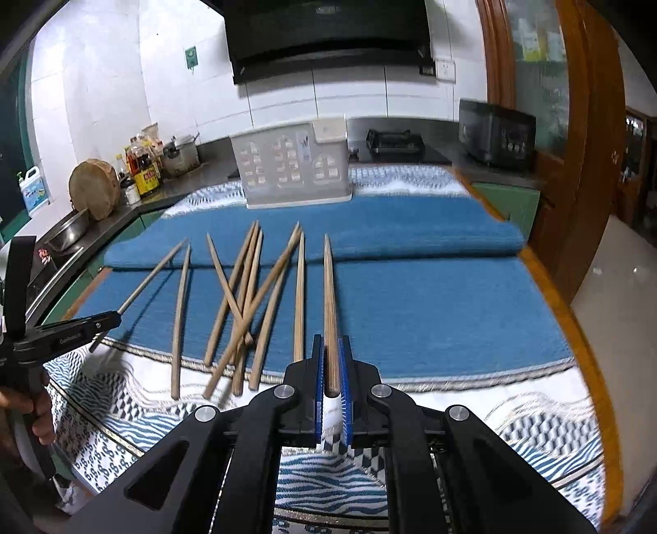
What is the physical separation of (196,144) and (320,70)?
754 millimetres

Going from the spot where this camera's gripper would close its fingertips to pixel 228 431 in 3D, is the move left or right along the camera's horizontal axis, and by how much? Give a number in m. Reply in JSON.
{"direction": "left", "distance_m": 0.030}

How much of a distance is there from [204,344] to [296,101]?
1.17 meters

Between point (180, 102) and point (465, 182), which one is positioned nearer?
point (465, 182)

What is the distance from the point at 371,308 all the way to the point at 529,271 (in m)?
0.21

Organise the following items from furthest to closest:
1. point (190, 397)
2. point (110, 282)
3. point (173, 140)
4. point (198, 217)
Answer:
point (173, 140) → point (198, 217) → point (110, 282) → point (190, 397)

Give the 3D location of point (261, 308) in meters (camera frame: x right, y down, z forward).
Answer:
(-0.065, 0.028, 0.241)

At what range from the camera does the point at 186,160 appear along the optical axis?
3.272 feet

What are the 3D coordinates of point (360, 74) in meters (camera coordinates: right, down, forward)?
(0.150, -0.922, 0.853)

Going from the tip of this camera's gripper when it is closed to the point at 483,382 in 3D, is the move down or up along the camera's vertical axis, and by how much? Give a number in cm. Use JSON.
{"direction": "down", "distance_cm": 4.0}

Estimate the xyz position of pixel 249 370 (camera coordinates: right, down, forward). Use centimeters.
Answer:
(-6.2, 7.3, 18.8)

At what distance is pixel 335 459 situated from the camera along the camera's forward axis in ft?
0.42

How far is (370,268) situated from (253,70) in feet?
3.77

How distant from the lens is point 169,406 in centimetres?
16.1

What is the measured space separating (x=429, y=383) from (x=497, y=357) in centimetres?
6.4

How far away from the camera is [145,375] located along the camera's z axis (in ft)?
0.61

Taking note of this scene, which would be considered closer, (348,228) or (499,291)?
(499,291)

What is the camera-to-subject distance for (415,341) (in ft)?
0.63

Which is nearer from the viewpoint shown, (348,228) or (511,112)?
(348,228)

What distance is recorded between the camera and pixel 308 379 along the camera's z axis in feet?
0.27

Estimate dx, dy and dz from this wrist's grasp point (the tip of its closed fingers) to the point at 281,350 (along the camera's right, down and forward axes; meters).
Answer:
(-0.039, 0.022, 0.072)

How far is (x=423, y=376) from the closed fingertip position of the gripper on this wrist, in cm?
8.7

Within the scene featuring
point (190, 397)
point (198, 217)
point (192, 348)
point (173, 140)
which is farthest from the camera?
point (173, 140)

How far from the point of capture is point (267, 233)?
0.35 metres

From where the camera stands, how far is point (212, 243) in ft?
1.10

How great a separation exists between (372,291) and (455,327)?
0.09 metres

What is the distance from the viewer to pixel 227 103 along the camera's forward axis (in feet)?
3.17
